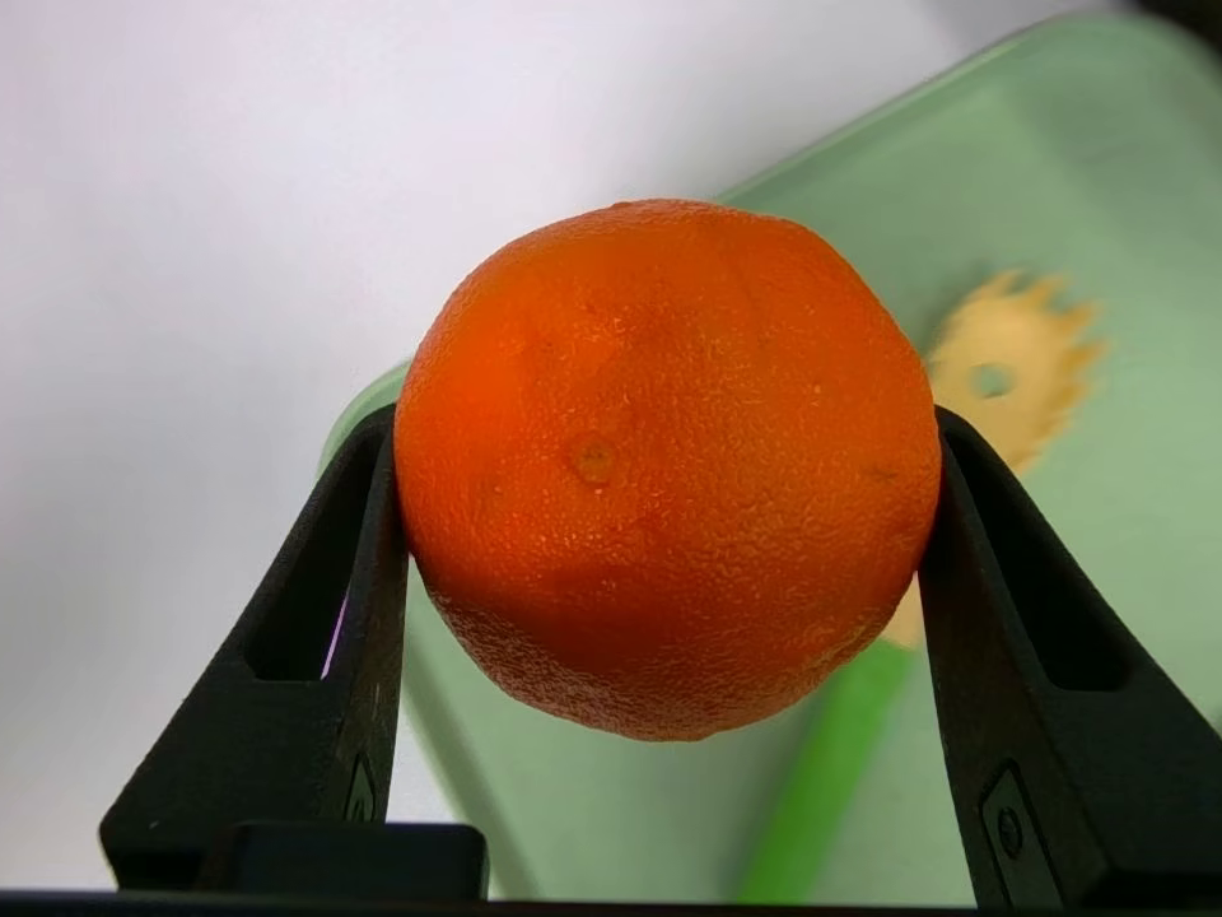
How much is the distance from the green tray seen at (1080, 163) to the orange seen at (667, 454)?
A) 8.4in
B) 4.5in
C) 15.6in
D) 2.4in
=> A
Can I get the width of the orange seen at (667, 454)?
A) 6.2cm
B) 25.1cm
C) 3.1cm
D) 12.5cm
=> A
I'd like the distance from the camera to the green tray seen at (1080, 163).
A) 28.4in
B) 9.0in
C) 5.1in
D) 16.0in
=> B
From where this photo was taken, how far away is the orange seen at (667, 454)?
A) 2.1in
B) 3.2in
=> B
